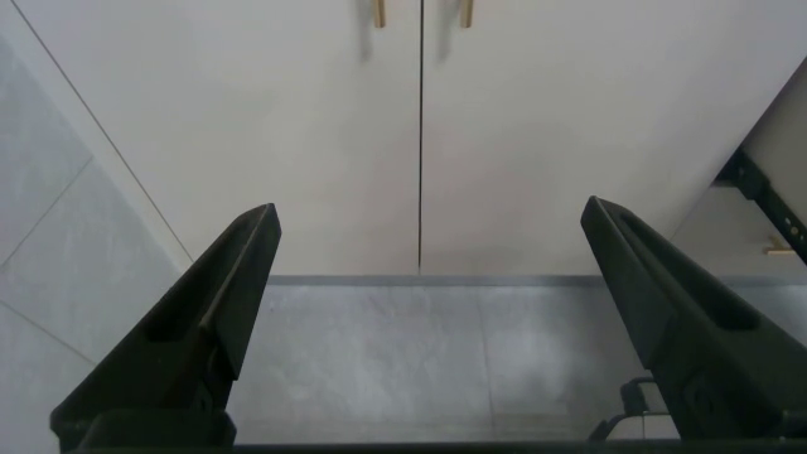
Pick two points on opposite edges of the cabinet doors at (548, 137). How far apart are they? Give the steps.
Real span ≈ 41.8 cm
Opposite edges: (424, 137), (744, 137)
Span in the image = 744 - 424 = 320 px
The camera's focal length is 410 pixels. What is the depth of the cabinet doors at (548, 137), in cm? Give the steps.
Distance = focal length * real span / span in the image = 410 * 41.8 / 320 = 53.6 cm
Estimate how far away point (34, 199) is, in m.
0.470
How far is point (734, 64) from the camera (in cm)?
45.4
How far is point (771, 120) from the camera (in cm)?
52.4
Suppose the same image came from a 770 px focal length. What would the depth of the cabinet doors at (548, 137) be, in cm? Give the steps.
Distance = focal length * real span / span in the image = 770 * 41.8 / 320 = 100.6 cm
